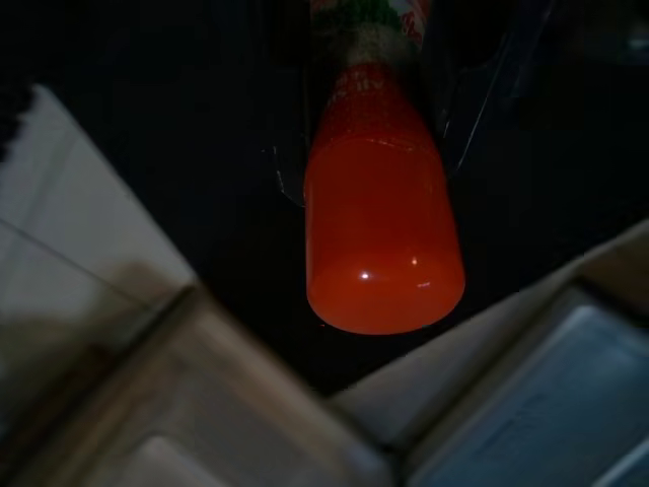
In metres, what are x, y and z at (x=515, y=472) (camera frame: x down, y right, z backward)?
(0.324, 0.279, -0.584)

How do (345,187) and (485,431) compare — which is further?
(485,431)

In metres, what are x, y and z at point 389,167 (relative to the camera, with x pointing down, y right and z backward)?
(-0.013, 0.010, -0.064)

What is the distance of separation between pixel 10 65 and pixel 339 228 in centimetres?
74.9

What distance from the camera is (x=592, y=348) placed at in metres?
0.598

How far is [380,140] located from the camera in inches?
2.56

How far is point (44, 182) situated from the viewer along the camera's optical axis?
0.678 meters

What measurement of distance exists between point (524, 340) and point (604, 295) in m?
0.149

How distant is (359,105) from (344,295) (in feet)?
0.107

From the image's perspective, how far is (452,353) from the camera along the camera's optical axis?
2.467 feet

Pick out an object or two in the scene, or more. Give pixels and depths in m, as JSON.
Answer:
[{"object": "orange bottle", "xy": [384, 233], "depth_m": 0.062}]

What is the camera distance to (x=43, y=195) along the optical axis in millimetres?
685

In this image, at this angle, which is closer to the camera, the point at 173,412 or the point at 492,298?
the point at 173,412

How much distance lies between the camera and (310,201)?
0.069 metres

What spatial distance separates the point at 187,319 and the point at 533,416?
0.555m

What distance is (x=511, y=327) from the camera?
728 millimetres

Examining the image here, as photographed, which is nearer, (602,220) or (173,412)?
(173,412)

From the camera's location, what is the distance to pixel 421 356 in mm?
757
